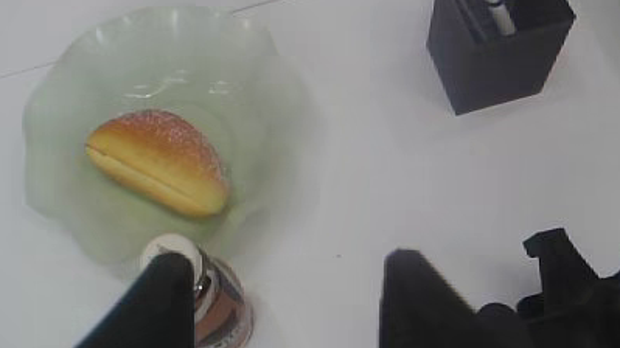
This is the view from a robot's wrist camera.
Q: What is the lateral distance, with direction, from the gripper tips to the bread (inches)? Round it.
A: Left: 3 in
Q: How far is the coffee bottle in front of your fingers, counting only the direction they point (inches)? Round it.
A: About 11 in
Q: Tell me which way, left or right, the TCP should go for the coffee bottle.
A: Left
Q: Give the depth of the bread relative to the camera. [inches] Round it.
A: About 22 in
